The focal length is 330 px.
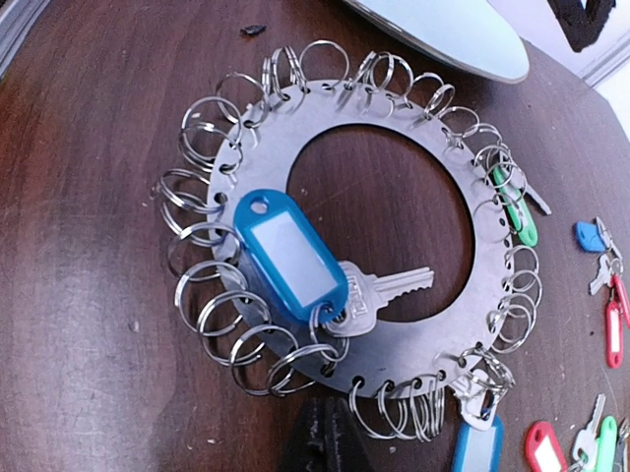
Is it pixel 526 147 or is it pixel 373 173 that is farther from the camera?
pixel 526 147

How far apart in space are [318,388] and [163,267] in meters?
0.062

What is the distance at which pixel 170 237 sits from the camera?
0.100 meters

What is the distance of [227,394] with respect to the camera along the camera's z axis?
90 mm

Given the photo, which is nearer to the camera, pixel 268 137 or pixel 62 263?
pixel 62 263

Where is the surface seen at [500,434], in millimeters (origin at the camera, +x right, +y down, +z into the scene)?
(75, 83, 106)

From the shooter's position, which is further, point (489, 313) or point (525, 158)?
point (525, 158)

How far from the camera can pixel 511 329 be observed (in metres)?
0.135

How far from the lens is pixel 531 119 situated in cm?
21.5

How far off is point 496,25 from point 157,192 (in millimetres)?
296

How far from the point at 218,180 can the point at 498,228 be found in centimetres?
12.8

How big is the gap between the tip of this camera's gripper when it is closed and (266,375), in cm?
2.1

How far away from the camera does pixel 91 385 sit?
7.6 cm

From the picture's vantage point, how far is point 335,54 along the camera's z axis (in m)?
0.159

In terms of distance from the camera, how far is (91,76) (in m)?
0.109

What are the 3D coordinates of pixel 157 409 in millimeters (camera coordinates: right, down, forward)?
(-48, 52, 81)

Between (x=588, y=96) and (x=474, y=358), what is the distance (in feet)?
1.460

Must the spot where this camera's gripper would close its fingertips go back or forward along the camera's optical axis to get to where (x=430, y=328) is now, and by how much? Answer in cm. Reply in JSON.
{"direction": "forward", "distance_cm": 2.4}

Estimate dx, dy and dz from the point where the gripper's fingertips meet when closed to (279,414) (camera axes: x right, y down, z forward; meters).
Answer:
(-0.014, 0.001, 0.000)

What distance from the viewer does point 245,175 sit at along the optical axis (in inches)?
4.46

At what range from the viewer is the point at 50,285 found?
3.18 inches

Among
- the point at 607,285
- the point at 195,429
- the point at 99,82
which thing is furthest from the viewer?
the point at 607,285

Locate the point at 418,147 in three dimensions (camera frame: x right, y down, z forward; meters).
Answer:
(0.048, -0.041, 0.152)

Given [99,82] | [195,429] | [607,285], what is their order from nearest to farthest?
[195,429]
[99,82]
[607,285]

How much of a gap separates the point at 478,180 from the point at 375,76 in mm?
77

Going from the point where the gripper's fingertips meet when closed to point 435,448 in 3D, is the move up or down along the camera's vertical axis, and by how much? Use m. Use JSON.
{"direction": "down", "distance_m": 0.027}

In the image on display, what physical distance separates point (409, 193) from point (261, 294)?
0.078 m
